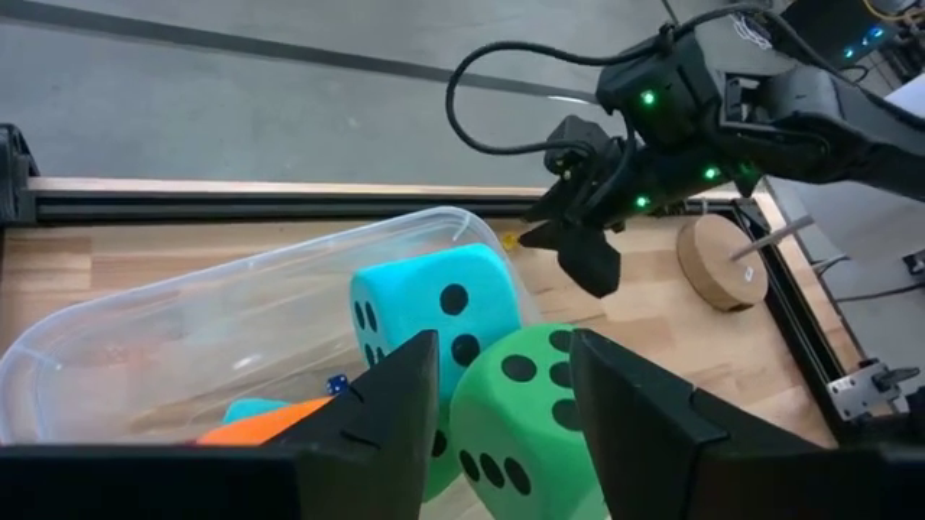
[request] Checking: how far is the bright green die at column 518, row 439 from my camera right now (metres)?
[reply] 0.193 m
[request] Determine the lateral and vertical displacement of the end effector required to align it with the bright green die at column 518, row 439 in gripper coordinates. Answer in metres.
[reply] Right by 0.011 m; down by 0.079 m
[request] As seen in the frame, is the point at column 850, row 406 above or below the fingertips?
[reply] Below
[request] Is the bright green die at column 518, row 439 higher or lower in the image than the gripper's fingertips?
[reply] Lower
